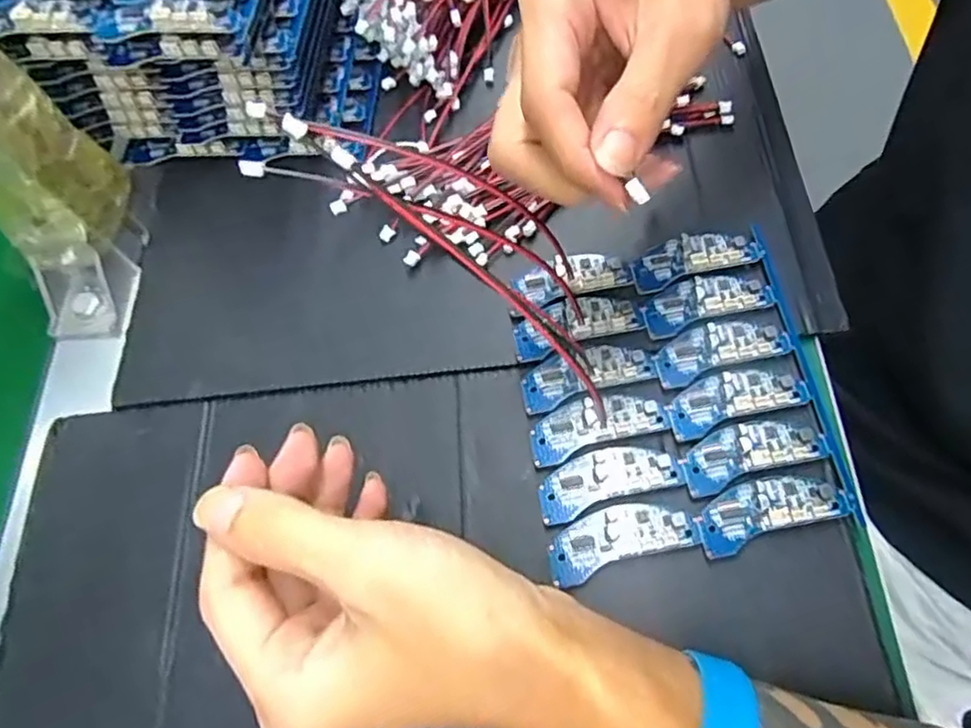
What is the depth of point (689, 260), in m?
0.334
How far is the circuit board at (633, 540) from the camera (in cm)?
27.8
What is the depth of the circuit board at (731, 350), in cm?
31.4
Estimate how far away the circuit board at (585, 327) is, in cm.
32.2
